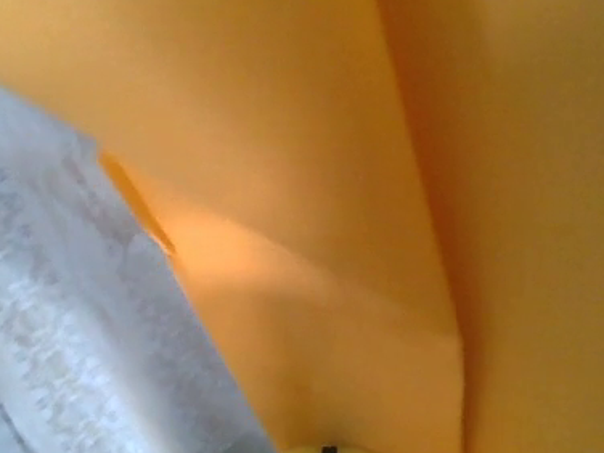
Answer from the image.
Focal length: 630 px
The point at [461, 146] lies at roughly 6.3 cm from the camera.
The actual distance between the point at [563, 447] and the point at [163, 57] is close to 6.3 cm.
The z-distance from the camera to the point at [163, 57] is 7.7 cm.
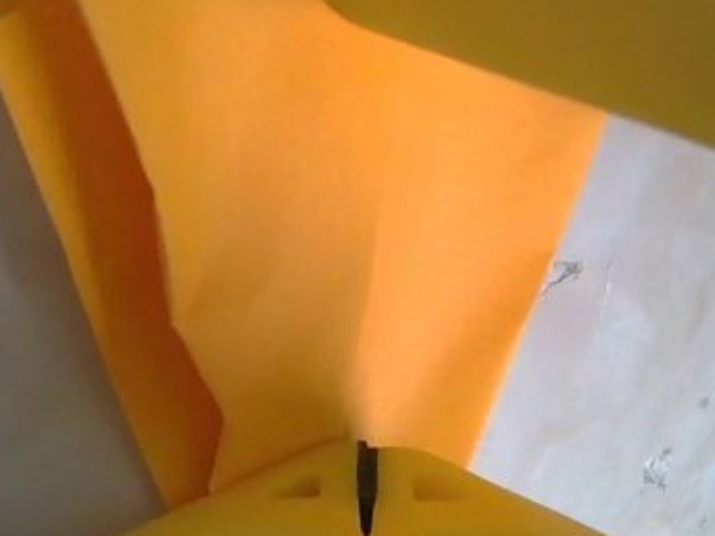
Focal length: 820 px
The point at [359, 180] lies at roughly 8.2 cm from the camera.
The actual distance between the point at [32, 155] and the point at [224, 420] is close to 3.1 cm.
The z-distance from the camera to the point at [430, 441] is 10.1 cm.
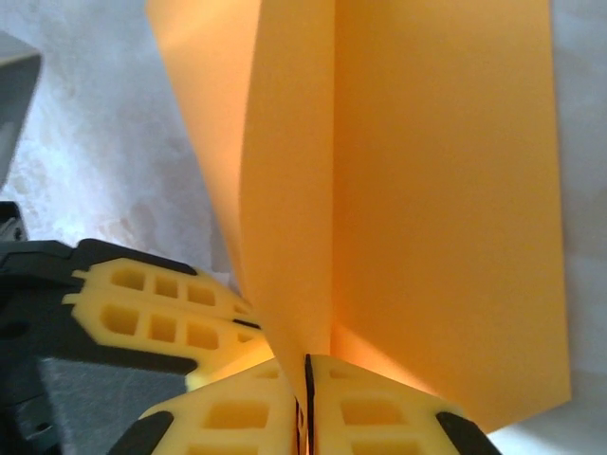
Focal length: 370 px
The point at [71, 427] lies at roughly 9.8 cm from the camera.
The actual distance between the point at [332, 209] and the point at [135, 358] is close to 6.3 cm.
The z-distance from the camera to the point at [521, 189] is 6.6 cm.
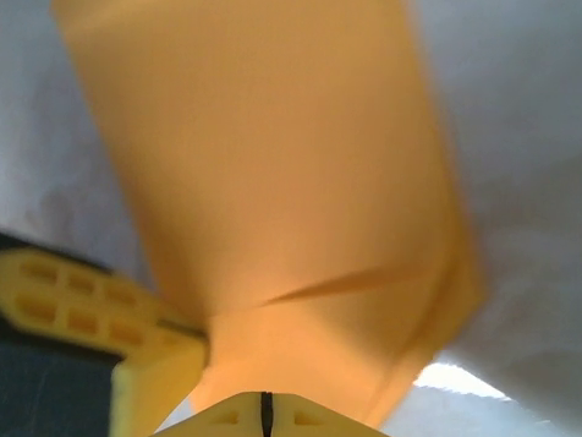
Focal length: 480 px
The point at [152, 348] lies at roughly 12.6 cm from the camera.
The actual distance between the point at [116, 186] and the point at [268, 362] is close to 7.6 cm.
The z-distance from the camera to the point at [47, 160] is 17.9 cm.
